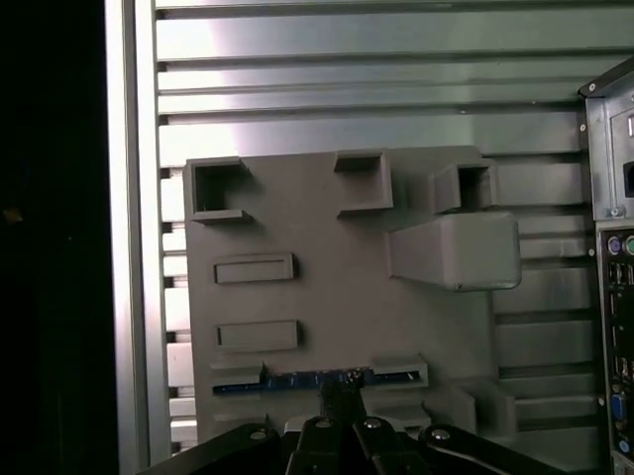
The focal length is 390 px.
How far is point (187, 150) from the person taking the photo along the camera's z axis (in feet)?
0.941

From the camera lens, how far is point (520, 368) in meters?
0.290

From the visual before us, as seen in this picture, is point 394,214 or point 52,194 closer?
point 394,214

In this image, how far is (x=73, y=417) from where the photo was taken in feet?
3.407

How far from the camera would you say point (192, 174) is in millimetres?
242

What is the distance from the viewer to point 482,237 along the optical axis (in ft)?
0.471

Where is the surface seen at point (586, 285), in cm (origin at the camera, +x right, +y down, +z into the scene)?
(20.4, 3.2, 29.1)

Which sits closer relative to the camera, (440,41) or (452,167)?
(452,167)

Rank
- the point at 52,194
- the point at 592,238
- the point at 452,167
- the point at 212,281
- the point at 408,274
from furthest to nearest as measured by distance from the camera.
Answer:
the point at 52,194 > the point at 592,238 > the point at 212,281 > the point at 452,167 > the point at 408,274

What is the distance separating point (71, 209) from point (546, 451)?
1170mm

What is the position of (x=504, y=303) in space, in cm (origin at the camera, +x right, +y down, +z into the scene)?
(14.0, 4.5, 29.0)

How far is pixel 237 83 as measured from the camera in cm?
29.0

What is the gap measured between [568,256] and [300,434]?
270 millimetres

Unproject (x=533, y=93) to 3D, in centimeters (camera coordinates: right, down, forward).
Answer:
(16.6, -11.4, 29.5)

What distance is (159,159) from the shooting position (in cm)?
28.7

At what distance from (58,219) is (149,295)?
3.216ft

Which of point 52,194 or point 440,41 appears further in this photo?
point 52,194

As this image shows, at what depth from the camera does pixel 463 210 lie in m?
0.281

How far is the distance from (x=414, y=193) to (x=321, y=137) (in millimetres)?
79

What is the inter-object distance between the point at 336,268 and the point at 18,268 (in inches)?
44.77

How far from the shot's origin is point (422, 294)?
0.924 feet

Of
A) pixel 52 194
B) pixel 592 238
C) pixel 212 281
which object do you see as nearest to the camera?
pixel 212 281

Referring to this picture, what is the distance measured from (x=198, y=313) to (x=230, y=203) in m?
0.081
